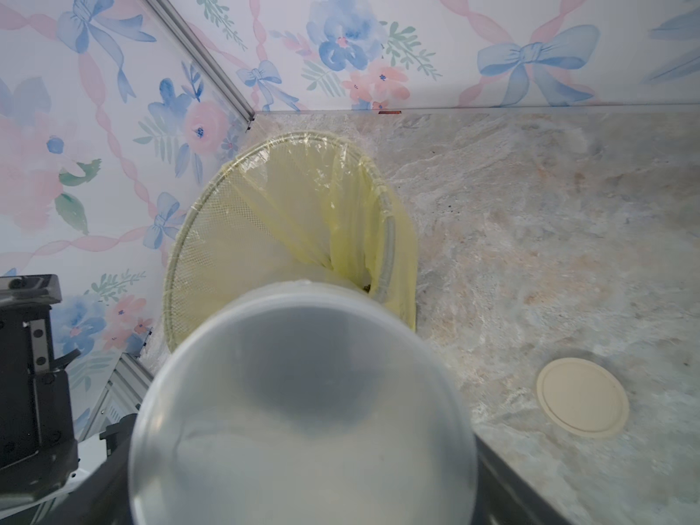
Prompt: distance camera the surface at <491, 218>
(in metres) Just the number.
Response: 0.497

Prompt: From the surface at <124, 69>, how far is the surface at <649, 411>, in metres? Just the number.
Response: 0.993

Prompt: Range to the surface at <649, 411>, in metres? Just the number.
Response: 0.369

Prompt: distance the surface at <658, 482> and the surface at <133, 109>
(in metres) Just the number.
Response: 0.996

